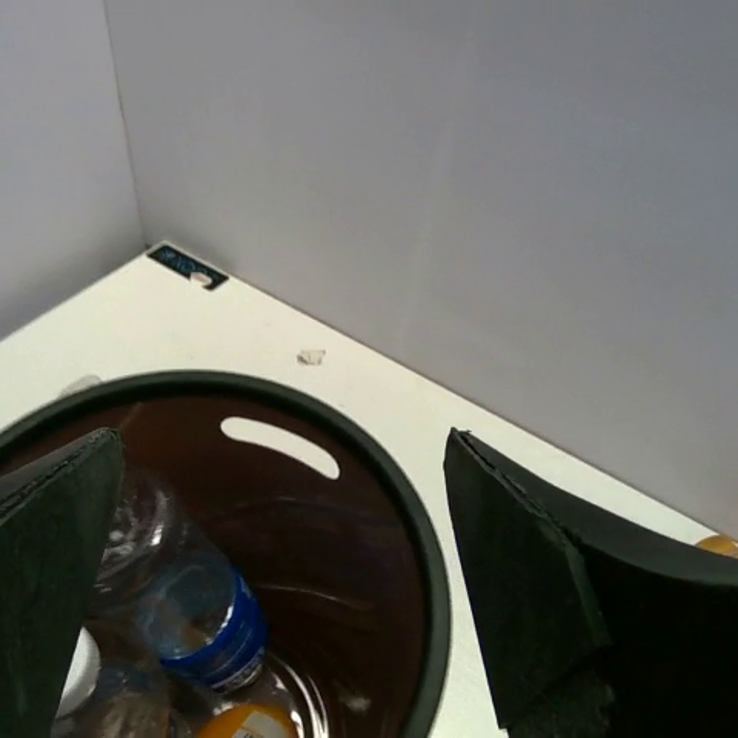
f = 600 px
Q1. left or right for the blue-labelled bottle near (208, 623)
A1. Left.

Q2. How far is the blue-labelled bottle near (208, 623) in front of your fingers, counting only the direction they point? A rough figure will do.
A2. 0.01 meters.

